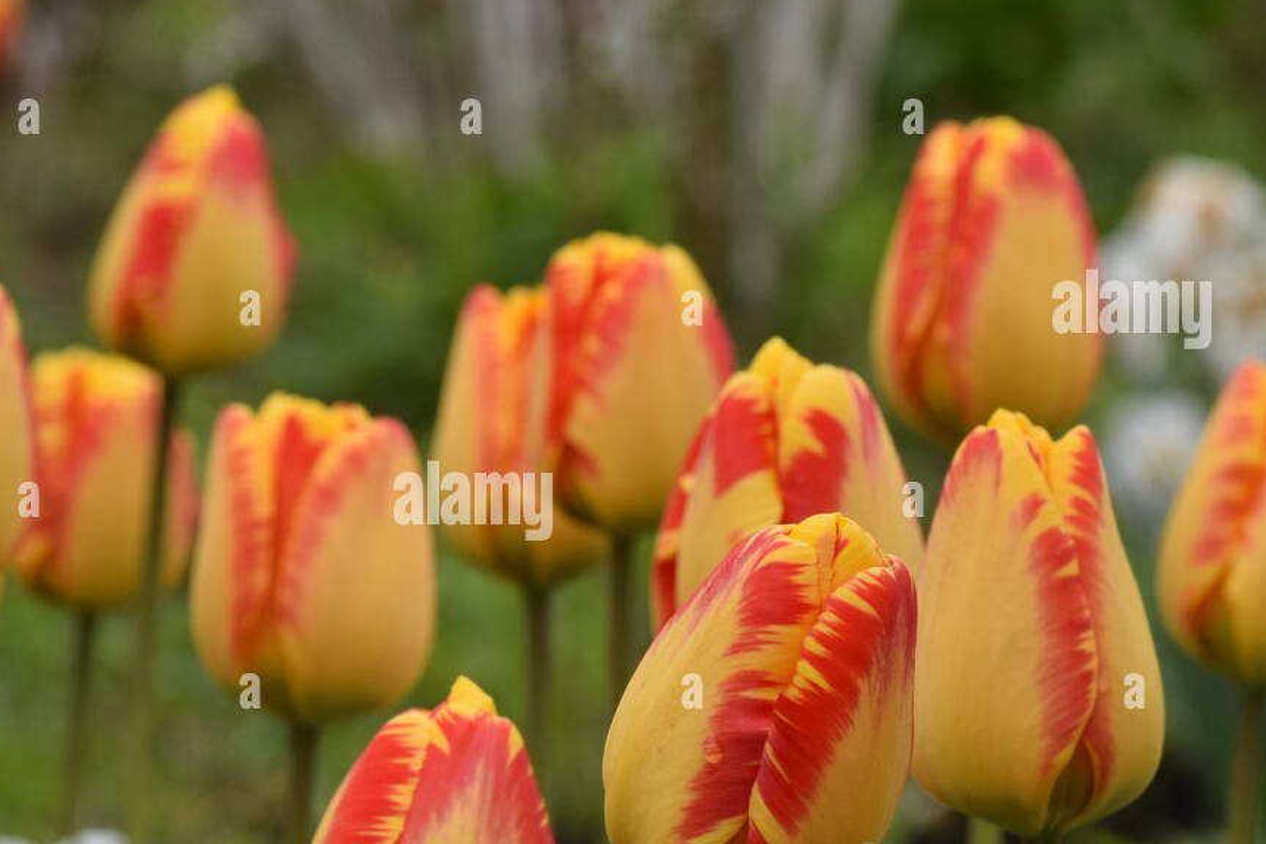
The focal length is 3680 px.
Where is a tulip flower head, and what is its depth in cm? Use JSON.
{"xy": [1033, 637], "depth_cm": 60.7}
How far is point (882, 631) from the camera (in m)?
0.560
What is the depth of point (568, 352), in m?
0.755
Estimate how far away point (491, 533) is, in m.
0.785
